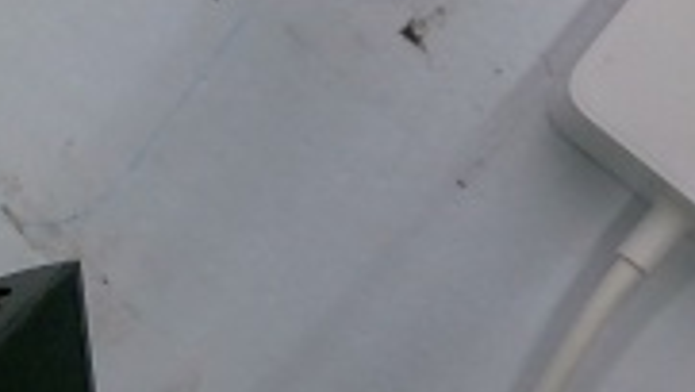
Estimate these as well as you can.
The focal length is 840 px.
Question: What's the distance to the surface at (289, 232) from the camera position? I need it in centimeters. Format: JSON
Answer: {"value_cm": 23.3}

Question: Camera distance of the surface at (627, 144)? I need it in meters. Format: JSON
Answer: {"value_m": 0.197}

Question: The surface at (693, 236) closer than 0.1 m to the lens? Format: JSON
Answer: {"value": false}

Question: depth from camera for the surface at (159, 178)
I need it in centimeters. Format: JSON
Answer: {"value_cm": 23.9}

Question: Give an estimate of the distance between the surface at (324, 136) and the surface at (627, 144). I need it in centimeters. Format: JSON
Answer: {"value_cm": 8.1}

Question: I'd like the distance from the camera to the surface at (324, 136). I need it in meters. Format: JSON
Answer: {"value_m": 0.235}

